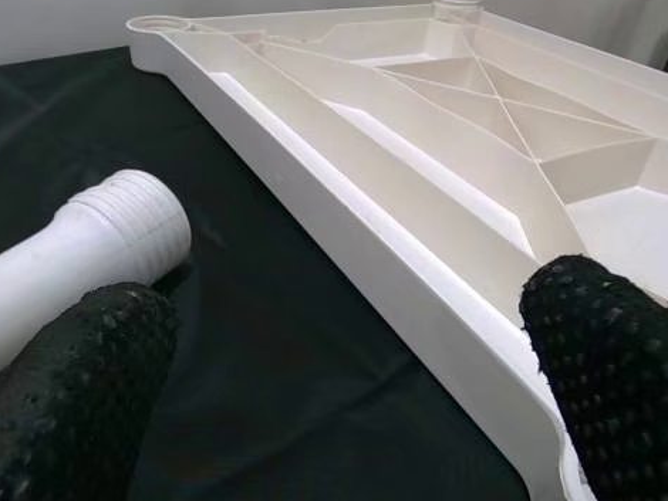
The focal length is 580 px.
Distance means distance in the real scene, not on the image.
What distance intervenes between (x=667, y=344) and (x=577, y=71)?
1.532 ft

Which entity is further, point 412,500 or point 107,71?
point 107,71

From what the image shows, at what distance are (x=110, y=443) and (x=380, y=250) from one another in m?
0.181

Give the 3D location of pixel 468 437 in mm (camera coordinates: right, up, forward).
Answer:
(49, -69, 213)

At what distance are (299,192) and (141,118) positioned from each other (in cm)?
18.0

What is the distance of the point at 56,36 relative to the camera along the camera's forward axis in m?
0.480

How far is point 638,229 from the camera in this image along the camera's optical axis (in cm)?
33.5

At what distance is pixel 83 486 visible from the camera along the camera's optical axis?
0.064 meters

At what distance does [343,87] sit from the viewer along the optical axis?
1.475 feet

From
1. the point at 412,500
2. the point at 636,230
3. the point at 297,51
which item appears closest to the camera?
the point at 412,500

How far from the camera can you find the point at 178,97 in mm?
451

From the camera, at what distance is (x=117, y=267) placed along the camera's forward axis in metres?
0.224

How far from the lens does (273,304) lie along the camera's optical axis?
0.848ft

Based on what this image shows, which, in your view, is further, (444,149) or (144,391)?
(444,149)

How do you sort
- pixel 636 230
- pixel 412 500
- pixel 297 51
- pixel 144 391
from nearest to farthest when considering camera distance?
pixel 144 391
pixel 412 500
pixel 636 230
pixel 297 51

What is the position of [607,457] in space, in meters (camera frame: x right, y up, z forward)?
(0.036, -0.027, 0.077)

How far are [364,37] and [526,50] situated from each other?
0.489 feet

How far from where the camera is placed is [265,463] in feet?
0.636

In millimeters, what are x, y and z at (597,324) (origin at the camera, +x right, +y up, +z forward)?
(36, -10, 80)

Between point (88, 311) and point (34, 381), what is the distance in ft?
0.050

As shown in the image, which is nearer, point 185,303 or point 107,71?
point 185,303

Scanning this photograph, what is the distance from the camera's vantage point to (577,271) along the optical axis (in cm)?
9.0

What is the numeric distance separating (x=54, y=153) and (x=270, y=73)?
15.2 cm
